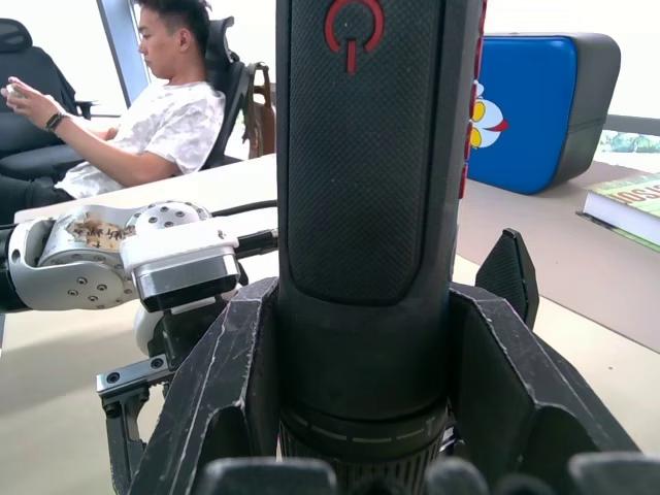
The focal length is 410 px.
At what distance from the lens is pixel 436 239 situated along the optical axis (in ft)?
0.224

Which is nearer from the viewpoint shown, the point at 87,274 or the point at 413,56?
the point at 413,56

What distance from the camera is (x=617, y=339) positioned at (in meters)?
0.294

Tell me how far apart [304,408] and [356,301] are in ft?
0.087

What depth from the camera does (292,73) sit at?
0.211ft

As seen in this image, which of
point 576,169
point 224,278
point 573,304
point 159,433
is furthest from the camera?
point 576,169

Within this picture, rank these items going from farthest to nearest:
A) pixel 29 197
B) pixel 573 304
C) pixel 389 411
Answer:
pixel 29 197 → pixel 573 304 → pixel 389 411

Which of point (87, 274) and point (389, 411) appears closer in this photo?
point (389, 411)

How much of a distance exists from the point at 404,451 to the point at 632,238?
458 millimetres

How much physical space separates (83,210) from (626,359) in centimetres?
37.4

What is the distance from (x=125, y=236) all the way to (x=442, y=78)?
239 mm

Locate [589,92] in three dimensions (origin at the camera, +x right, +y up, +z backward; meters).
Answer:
(0.306, 0.181, -0.479)

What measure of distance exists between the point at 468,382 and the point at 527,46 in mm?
529

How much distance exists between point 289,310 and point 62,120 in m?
1.244

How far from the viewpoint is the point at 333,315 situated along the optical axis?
72 mm

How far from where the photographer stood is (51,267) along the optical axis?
0.231m

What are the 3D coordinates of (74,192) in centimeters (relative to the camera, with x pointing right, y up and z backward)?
(-77.6, 15.4, -119.7)

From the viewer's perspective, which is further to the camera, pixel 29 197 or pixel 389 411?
pixel 29 197

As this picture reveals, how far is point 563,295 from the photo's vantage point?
34.5 cm

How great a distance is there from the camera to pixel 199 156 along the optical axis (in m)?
1.199

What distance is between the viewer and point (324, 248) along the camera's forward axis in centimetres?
6.8

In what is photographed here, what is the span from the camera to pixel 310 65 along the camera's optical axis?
62 mm

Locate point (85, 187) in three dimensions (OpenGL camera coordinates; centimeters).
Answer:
(-74.7, 17.0, -120.1)
